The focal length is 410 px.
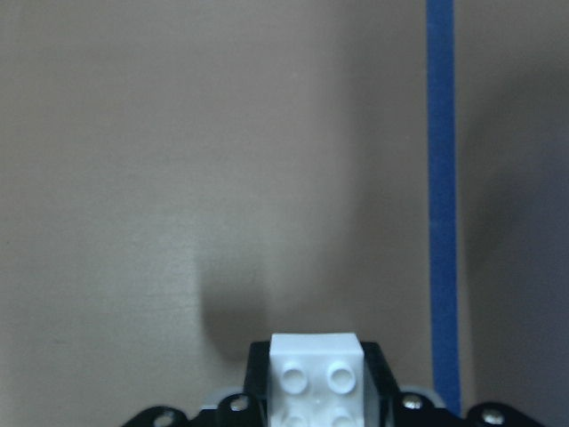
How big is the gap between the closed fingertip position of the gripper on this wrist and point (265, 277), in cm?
4.0

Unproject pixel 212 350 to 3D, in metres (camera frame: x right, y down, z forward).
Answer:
(-0.031, 0.057, 0.175)

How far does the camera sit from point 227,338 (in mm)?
174

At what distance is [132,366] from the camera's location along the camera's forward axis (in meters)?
0.176

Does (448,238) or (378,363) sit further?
(448,238)

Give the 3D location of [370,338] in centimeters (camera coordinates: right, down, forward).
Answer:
(3.5, 5.2, 17.2)

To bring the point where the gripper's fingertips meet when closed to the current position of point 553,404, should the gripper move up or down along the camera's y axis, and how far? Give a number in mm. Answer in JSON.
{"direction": "down", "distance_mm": 21}

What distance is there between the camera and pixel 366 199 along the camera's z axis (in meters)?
0.169

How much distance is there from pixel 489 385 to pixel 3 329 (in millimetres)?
207

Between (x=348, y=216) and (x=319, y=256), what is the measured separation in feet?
0.067

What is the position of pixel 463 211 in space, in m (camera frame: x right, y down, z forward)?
(0.072, -0.002, 0.168)

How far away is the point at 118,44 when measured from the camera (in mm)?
168

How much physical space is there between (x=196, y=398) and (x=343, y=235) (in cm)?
9.4

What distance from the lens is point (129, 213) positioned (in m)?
0.172

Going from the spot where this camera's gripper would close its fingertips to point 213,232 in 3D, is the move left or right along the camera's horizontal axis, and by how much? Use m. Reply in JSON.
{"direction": "left", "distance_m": 0.043}

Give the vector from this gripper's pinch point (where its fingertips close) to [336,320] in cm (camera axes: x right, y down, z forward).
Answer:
(0.8, -1.3, 1.2)

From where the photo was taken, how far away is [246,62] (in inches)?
6.59

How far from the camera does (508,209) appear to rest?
0.167 meters

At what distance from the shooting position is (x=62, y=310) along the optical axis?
17.5 centimetres

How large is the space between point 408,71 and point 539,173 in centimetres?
6.7

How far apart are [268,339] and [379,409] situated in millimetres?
63

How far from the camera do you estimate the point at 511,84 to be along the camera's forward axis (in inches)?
6.50

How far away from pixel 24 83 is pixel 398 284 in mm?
176

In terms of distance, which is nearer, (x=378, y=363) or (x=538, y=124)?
(x=378, y=363)
